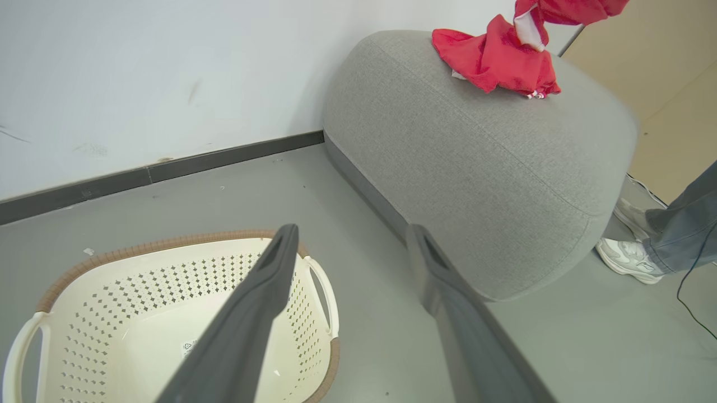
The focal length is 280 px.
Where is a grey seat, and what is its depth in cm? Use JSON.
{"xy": [494, 167], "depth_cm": 40.0}
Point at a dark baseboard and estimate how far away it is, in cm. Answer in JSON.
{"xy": [53, 199], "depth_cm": 42.8}
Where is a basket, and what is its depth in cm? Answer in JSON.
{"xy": [127, 309], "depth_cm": 35.8}
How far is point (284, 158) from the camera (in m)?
0.694
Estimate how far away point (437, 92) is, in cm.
43.9
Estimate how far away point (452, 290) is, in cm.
7.2
